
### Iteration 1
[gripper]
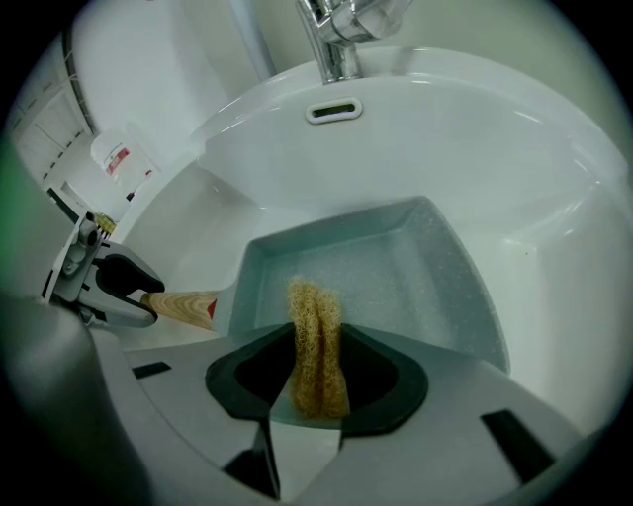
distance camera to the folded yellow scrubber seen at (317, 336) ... 9.7 centimetres
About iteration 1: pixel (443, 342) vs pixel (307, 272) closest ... pixel (443, 342)

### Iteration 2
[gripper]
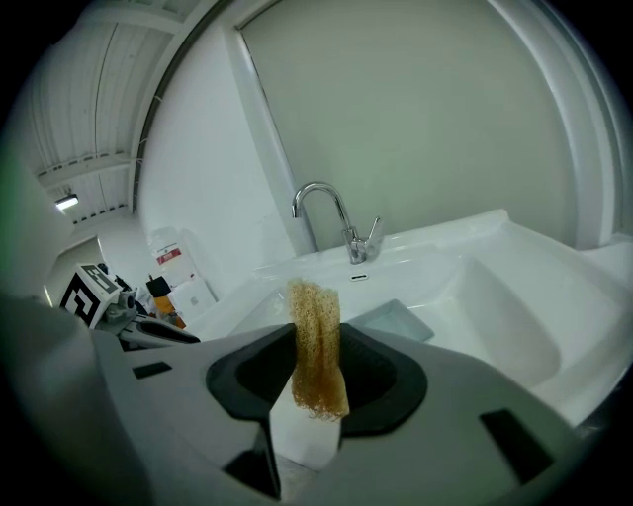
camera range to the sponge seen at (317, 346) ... 10.1 centimetres
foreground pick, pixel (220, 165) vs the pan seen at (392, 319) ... the pan seen at (392, 319)
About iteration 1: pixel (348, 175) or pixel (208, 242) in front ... pixel (348, 175)
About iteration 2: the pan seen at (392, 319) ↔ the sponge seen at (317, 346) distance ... 34.3 centimetres
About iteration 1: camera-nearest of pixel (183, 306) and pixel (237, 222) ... pixel (183, 306)
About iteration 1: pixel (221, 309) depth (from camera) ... 12.1 centimetres
